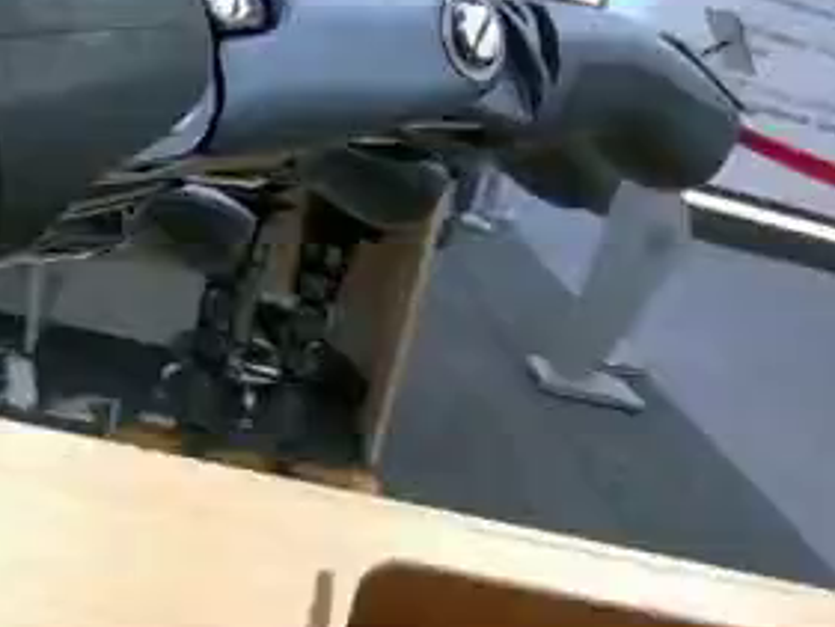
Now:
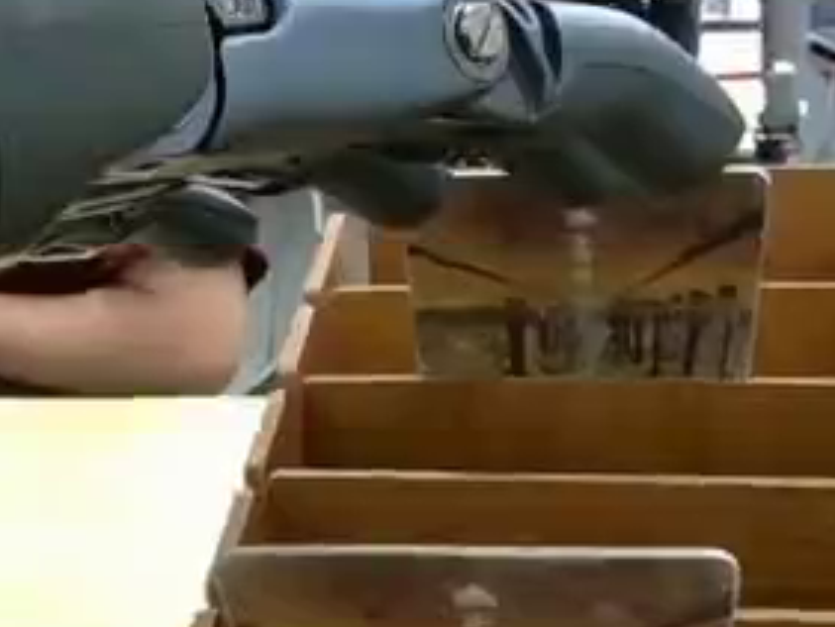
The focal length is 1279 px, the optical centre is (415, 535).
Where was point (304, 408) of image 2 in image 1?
out of view
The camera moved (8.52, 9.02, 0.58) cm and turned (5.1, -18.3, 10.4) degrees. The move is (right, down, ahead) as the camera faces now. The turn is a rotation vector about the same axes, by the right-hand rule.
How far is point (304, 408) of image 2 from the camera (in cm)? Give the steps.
In image 1: out of view, so can't triangulate
Depth by eye ≈ 21.0 cm
